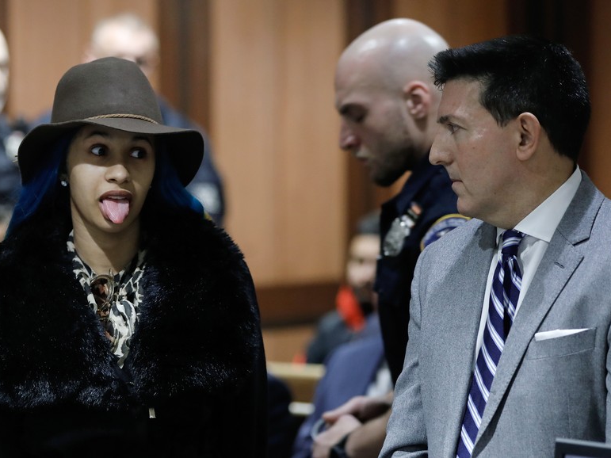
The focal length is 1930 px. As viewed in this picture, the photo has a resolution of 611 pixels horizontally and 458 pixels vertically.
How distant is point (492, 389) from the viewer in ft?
10.5

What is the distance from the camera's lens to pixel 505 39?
3.47m

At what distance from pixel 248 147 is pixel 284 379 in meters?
4.27

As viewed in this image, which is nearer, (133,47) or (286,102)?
(133,47)

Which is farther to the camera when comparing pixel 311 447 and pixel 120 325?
pixel 311 447

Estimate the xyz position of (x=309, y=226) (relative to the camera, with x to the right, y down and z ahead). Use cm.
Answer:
(3, -2, 1272)

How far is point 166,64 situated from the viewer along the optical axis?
440 inches

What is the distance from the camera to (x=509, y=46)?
11.2 ft

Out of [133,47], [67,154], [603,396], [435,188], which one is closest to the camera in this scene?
[603,396]

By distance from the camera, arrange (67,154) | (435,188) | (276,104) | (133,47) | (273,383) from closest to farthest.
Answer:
(67,154) < (435,188) < (273,383) < (133,47) < (276,104)

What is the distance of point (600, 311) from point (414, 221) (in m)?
1.70

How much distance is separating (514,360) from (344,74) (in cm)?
204

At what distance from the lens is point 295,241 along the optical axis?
1262 centimetres

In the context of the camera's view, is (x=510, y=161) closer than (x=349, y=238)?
Yes

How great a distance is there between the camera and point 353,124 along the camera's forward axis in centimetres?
506

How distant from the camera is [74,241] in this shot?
407 centimetres

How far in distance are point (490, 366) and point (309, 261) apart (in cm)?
942

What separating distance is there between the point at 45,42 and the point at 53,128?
21.3 feet

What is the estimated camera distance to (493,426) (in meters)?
3.22

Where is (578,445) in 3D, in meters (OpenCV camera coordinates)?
(0.38, 0.30, 2.68)

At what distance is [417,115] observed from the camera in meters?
4.97

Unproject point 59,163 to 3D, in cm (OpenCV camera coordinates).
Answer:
(-51, -13, 398)

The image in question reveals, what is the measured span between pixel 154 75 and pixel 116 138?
725cm
